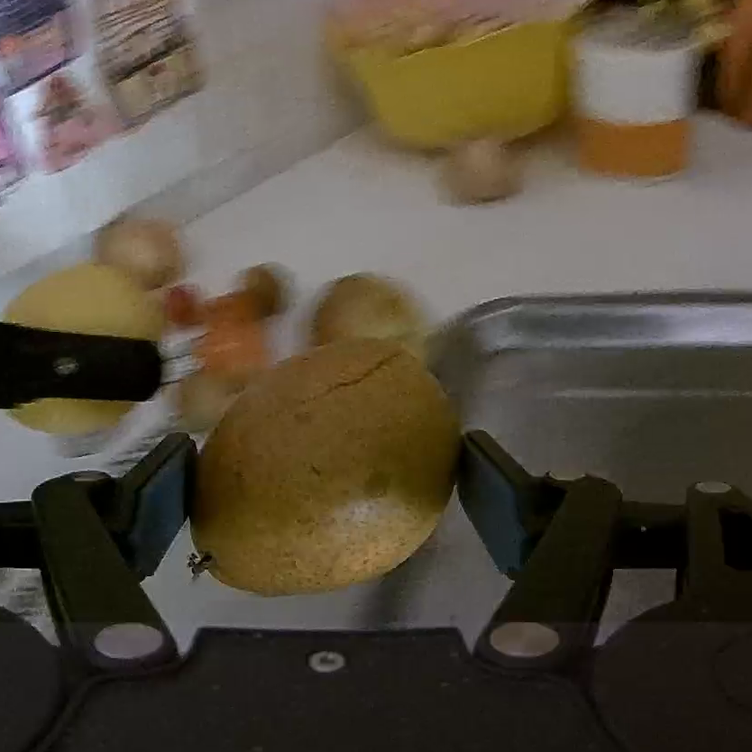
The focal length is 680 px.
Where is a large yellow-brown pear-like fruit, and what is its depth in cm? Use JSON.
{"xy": [327, 474], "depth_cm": 11.7}
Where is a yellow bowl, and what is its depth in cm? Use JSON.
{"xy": [502, 84], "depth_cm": 42.1}
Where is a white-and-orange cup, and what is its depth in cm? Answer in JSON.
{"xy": [637, 71], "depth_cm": 36.5}
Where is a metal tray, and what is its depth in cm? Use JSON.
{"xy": [658, 393], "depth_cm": 25.3}
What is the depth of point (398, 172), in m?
0.486
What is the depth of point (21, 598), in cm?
20.3
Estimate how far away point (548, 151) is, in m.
0.470
